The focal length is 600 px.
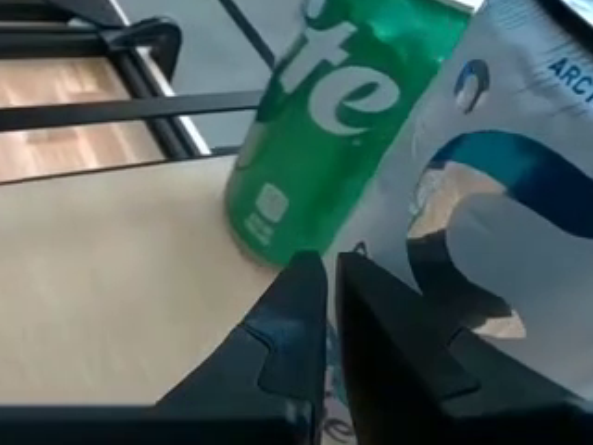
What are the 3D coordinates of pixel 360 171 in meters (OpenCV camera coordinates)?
(0.020, -0.016, 0.192)

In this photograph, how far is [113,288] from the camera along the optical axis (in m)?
0.206

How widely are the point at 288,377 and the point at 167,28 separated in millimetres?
518

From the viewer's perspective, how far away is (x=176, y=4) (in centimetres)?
223.9

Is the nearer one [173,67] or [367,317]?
[367,317]

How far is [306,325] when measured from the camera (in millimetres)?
76

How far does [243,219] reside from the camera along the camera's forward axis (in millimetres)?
226

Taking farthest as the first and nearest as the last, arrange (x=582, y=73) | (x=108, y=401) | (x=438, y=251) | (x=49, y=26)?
(x=49, y=26), (x=108, y=401), (x=438, y=251), (x=582, y=73)

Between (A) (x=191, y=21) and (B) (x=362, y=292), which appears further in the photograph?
(A) (x=191, y=21)

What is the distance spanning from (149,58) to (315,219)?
383 mm

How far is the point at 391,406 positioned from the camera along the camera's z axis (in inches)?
2.91

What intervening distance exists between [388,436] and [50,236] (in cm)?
16.8

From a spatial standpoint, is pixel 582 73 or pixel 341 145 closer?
pixel 582 73

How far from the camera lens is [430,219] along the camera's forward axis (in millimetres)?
110

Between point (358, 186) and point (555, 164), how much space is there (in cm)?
10.8

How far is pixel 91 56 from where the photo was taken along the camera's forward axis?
20.40 inches

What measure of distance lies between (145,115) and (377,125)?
9.1cm

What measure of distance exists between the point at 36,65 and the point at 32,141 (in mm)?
93

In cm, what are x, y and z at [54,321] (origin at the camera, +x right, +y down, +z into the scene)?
(-7.7, 3.1, 19.1)

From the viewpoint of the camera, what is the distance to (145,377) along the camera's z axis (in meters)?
0.190

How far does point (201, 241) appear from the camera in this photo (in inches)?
9.18

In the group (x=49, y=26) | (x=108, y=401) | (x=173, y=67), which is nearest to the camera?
(x=108, y=401)

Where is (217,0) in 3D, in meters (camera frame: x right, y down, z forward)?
(-0.319, -0.894, 2.366)
